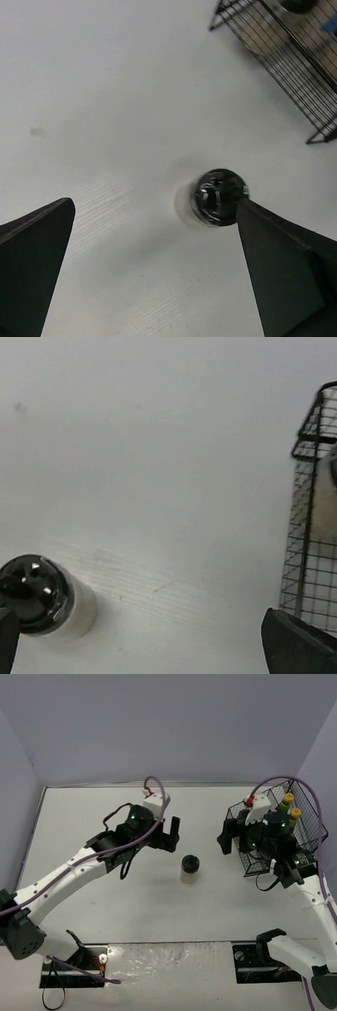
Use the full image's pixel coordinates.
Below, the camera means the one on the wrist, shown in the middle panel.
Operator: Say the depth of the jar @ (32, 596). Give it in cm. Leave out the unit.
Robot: 30.9
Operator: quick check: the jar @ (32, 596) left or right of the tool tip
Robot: left
